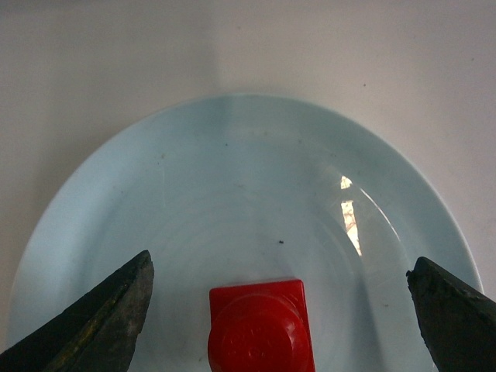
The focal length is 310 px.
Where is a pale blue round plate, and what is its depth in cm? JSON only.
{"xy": [233, 178], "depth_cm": 14.6}
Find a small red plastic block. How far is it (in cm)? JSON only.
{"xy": [261, 326], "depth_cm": 8.4}
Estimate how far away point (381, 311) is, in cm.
12.5
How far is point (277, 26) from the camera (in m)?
0.172
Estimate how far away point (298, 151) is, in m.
0.145
